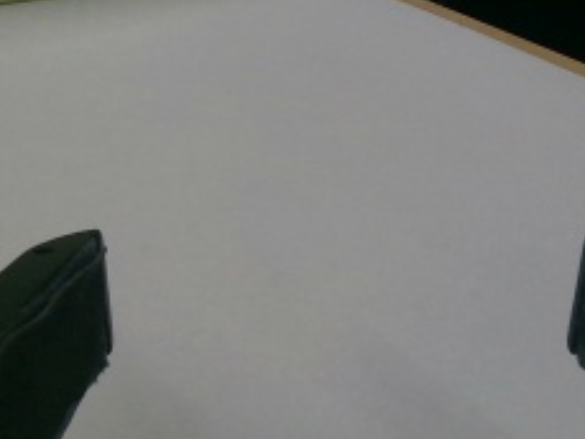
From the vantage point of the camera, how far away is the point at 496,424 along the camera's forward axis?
0.168 m

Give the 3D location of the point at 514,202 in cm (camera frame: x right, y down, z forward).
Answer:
(10.6, -0.8, 26.5)

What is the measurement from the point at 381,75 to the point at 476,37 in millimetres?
135

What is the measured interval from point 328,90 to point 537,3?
5.659 ft

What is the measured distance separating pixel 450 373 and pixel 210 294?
0.084 meters

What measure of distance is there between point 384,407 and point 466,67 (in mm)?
291

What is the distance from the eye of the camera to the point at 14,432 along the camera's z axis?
0.214ft

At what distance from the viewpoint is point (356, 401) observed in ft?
0.545

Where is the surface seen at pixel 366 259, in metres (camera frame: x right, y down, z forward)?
(0.029, 0.015, 0.217)

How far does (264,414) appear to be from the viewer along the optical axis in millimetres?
158

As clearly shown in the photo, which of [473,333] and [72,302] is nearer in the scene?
[72,302]

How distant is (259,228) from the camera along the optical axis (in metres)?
0.221

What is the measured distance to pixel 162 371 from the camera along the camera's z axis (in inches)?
6.44

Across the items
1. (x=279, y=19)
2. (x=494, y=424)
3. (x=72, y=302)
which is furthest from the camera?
(x=279, y=19)

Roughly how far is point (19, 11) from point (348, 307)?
0.286 m

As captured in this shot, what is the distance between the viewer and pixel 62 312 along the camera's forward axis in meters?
0.078

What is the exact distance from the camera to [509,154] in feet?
0.988

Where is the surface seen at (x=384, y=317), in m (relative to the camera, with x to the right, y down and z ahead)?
(0.032, 0.034, 0.195)

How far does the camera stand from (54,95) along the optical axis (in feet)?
0.892

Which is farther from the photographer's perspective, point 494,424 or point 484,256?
point 484,256

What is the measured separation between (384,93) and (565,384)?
0.664ft

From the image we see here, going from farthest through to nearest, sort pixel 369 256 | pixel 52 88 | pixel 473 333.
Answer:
pixel 52 88 → pixel 369 256 → pixel 473 333

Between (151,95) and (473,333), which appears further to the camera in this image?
(151,95)
